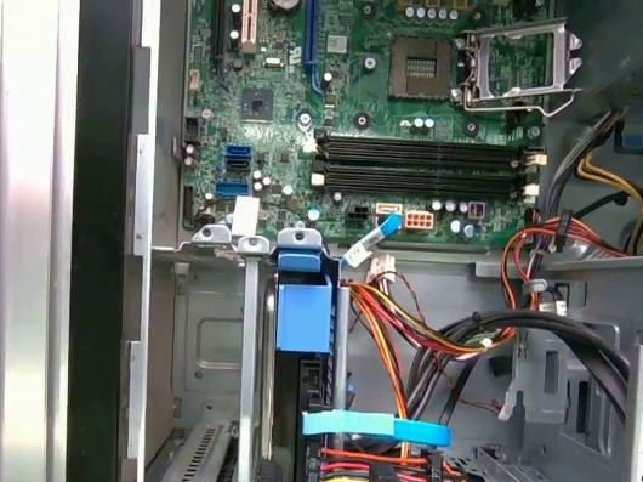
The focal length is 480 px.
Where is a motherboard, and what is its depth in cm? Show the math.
Pixel: (328, 115)
Endpoints: (185, 112), (542, 125)
Size in pixels = √((542 - 185)² + (125 - 112)²) = 357 px
Actual size ≈ 24.8 cm
Depth = focal length × actual size / size in pixels = 480 × 24.8 / 357 = 33.3 cm
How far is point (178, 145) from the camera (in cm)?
32.0
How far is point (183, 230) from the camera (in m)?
0.334
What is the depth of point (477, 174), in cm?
32.6
